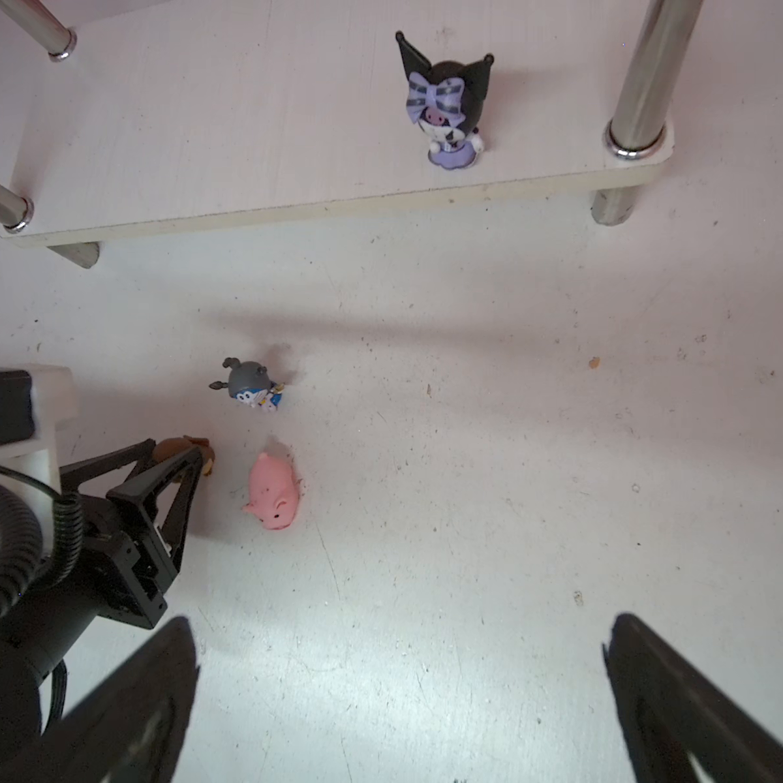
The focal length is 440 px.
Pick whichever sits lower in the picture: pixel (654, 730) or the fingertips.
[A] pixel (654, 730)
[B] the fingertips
[A] pixel (654, 730)
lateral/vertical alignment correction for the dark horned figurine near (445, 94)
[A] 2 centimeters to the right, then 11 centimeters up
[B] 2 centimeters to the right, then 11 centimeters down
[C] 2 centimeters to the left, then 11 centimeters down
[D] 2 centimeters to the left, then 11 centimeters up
[A] 2 centimeters to the right, then 11 centimeters up
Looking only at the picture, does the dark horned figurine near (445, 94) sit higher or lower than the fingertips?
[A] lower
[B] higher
[B] higher
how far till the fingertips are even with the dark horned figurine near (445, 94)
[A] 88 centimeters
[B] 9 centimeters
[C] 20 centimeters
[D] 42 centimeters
[C] 20 centimeters
